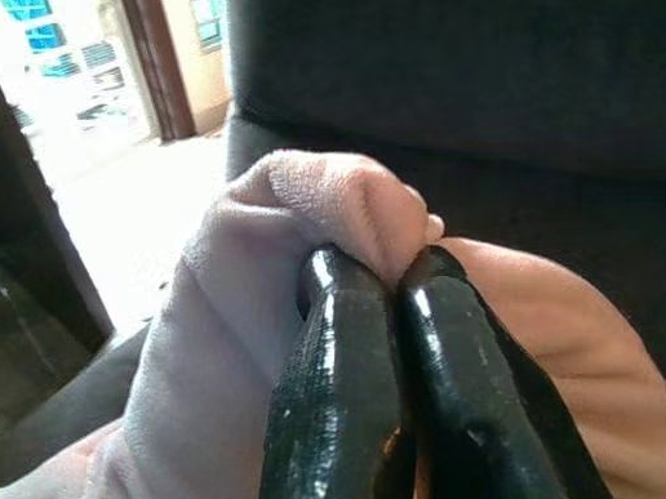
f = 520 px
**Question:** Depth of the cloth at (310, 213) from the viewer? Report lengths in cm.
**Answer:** ~8.9 centimetres

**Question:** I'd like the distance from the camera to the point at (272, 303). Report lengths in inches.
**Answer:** ~3.8 inches

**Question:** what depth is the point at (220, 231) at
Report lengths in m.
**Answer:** ~0.096 metres

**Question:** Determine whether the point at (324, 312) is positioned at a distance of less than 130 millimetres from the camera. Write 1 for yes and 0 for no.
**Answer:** 1

